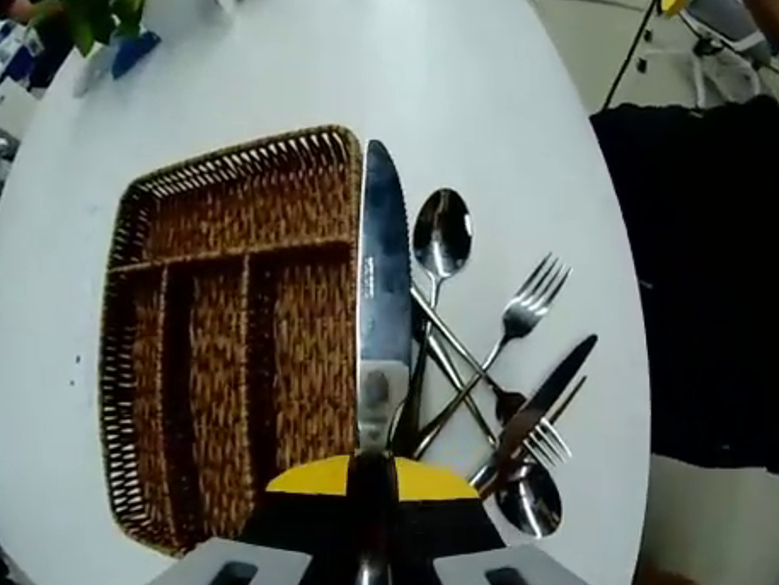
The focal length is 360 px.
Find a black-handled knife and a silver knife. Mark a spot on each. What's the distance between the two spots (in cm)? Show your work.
Black-handled knife: at (546, 396), depth ≈ 22.3 cm
Silver knife: at (382, 289), depth ≈ 11.0 cm
Gap across the image ≈ 14.1 cm
Depth gap = 22.3 − 11.0 = 11.3 cm
Total distance = √(gap across the image² + depth gap²) = √(14.1² + 11.3²) = 18.1 cm
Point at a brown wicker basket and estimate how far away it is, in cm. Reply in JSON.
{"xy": [176, 353], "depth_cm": 26.9}
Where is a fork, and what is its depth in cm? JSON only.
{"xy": [527, 301], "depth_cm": 25.1}
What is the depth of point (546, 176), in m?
0.27
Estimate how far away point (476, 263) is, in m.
0.26
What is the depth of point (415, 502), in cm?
7.8
